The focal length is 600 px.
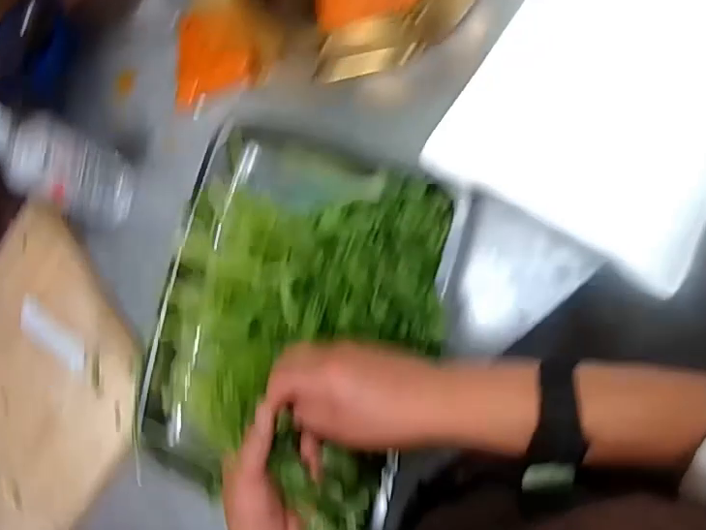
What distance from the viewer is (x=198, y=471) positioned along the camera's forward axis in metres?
0.64

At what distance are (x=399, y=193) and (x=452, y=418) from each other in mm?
291

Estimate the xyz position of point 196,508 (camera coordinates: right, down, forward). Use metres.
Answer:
(-0.192, 0.277, 0.630)

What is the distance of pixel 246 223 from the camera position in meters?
0.65

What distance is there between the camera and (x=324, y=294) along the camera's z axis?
1.658 feet

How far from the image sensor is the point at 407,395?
36.5 centimetres

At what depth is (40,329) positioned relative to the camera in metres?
0.70

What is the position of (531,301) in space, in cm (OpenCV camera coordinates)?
(16.8, 3.6, 55.0)

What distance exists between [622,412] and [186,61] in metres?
0.61

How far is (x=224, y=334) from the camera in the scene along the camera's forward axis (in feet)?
1.99

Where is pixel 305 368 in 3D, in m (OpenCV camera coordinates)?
(-0.034, 0.069, 0.397)

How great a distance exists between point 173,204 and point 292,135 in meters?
0.19

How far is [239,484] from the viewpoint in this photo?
40.7 centimetres

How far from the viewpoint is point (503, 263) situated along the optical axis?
0.56 metres

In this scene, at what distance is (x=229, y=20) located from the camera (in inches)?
24.16
